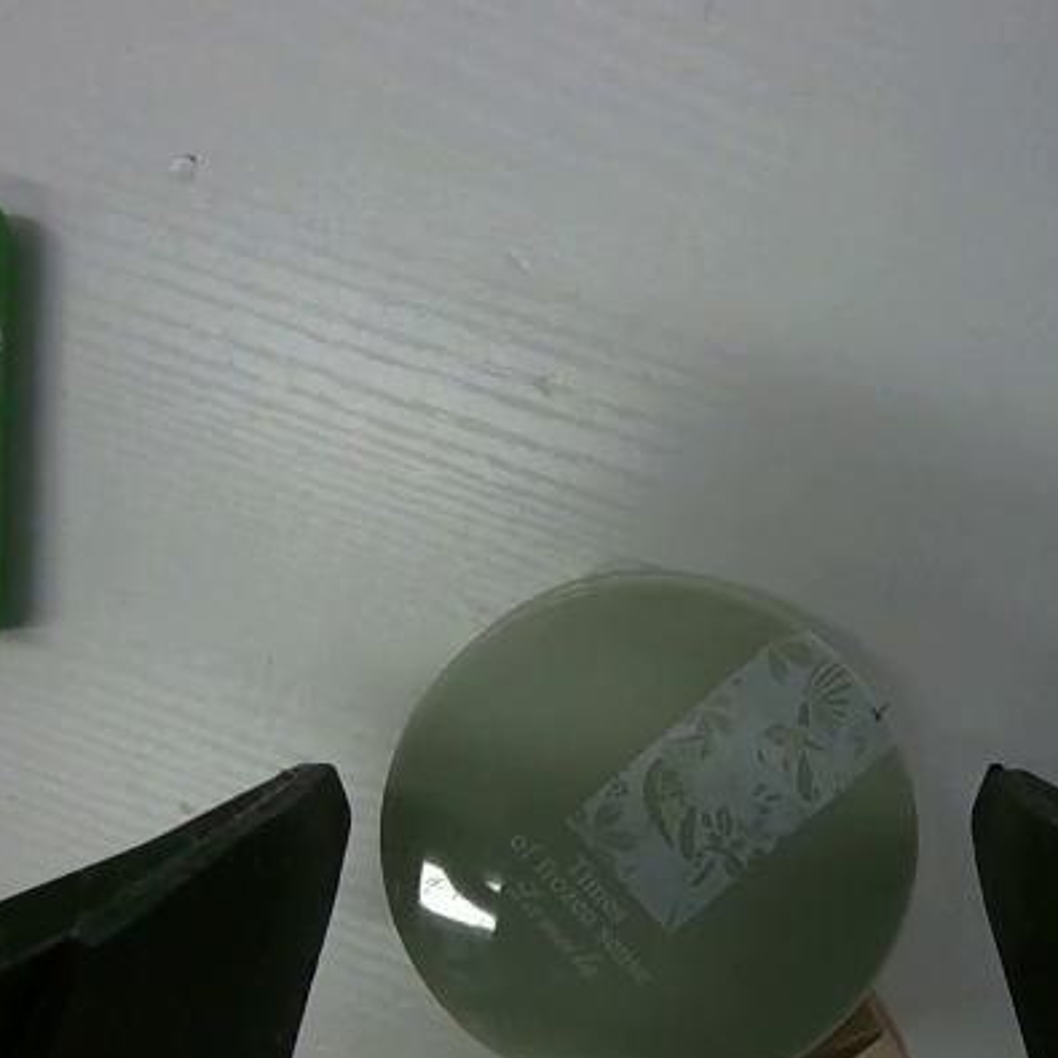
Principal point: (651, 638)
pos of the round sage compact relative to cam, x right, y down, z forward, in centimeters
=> (0.1, 3.2, 14.7)
